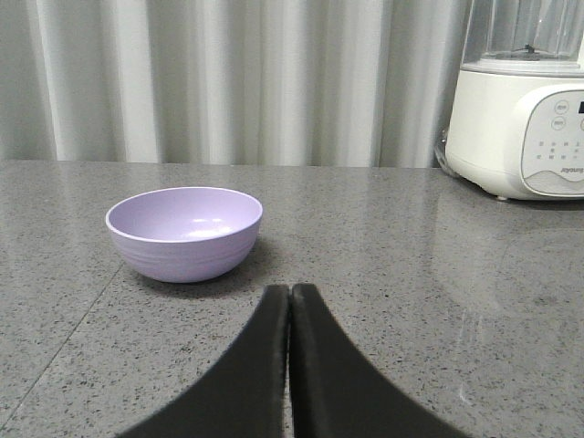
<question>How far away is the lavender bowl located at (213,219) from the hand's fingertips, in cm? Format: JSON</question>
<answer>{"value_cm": 35}</answer>
